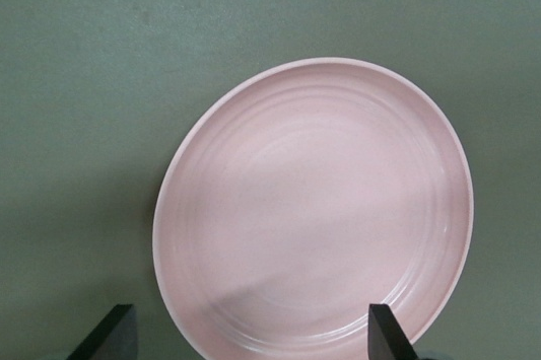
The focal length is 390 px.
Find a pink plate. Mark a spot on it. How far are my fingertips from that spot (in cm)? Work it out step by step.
Where the fingertips would meet: pixel (253, 313), depth ≈ 16.4 cm
Pink plate: pixel (314, 221), depth ≈ 24.7 cm
Forward = object depth - fingertip depth = 24.7 - 16.4 = 8.3 cm
Right of the fingertips ≈ 3.3 cm
Down from the fingertips ≈ -2.6 cm
Distance = sqrt(forward^2 + right^2 + down^2) = sqrt(8.3^2 + 3.3^2 + (-2.6)^2) = 9.3 cm
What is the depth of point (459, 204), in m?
0.256
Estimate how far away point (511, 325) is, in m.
0.307
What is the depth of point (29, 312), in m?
0.209
